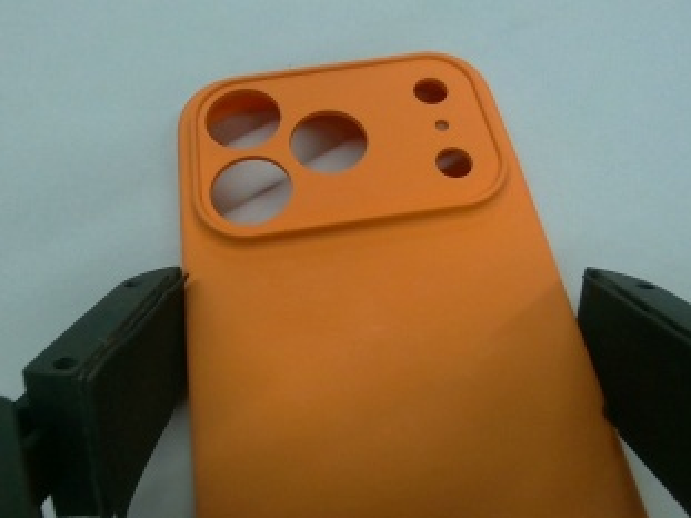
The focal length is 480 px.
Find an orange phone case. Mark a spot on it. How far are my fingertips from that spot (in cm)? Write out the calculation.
Where the fingertips would meet: at (372, 294), depth: about 11.2 cm
Orange phone case: at (396, 394), depth: about 7.9 cm
Ahead = object depth - fingertip depth = 7.9 - 11.2 = -3.3 cm
Right of the fingertips: about 0.1 cm
Down from the fingertips: about 1.5 cm
Straight-line distance = sqrt(ahead^2 + right^2 + down^2) = sqrt((-3.3)^2 + 0.1^2 + 1.5^2) = 3.6 cm
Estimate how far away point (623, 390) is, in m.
0.076
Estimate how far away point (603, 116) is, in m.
0.123
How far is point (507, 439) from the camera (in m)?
0.078
